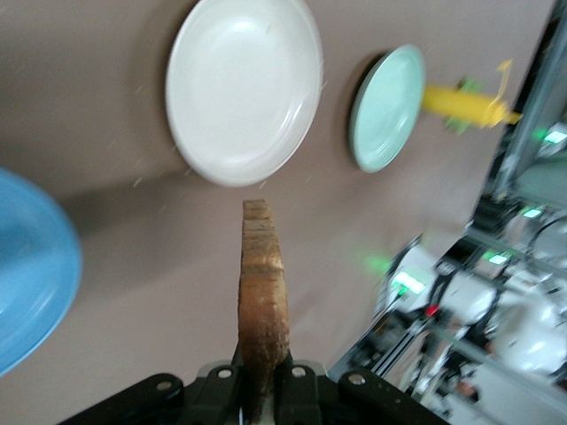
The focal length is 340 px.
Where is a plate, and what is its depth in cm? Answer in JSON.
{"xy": [244, 75], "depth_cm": 35.8}
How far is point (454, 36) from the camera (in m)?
0.692
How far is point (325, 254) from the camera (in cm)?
66.5
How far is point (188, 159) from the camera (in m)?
0.335
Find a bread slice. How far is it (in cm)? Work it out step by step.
Location: (262, 292)
Opposite edges: (238, 311), (286, 311)
Apparent size = 286 − 238 = 48 px
True size ≈ 1.7 cm
Distance = focal length × true size ÷ apparent size = 340 × 1.7 ÷ 48 = 12.0 cm
